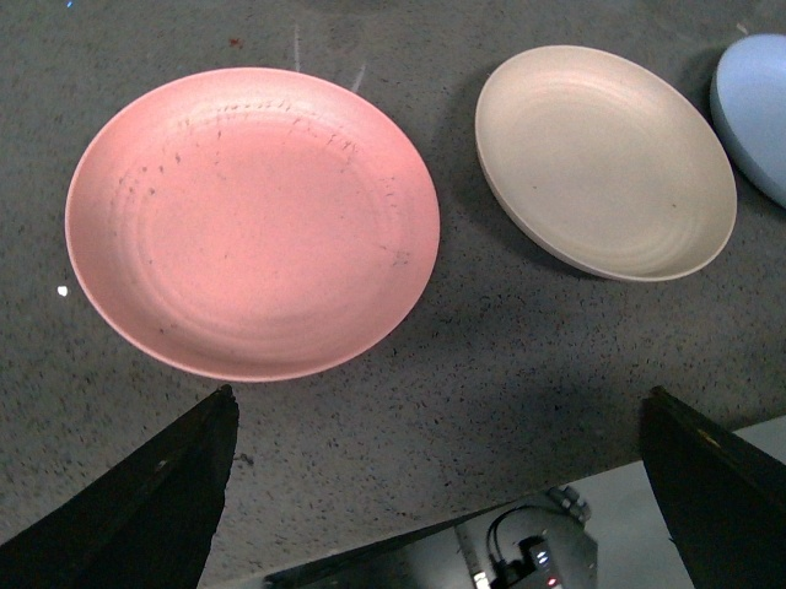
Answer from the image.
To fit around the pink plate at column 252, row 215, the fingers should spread 21.9 centimetres.
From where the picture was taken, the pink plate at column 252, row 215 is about 33.5 centimetres away.
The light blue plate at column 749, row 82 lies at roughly 45.3 centimetres from the camera.
